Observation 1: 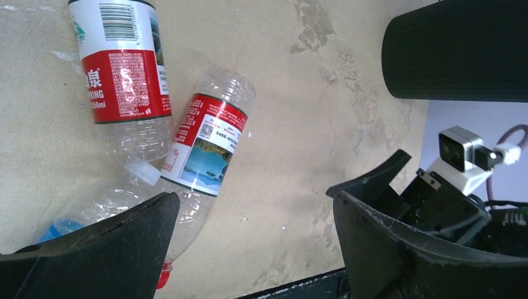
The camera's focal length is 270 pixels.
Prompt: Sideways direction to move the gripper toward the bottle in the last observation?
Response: Left

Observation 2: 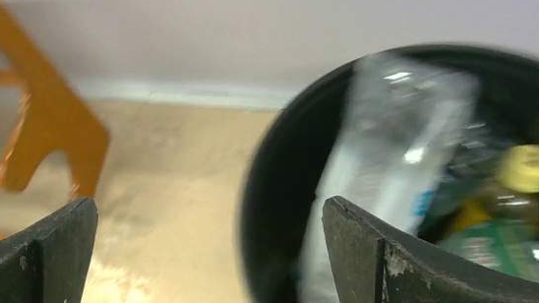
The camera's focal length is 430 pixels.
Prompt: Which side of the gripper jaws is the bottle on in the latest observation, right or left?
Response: Right

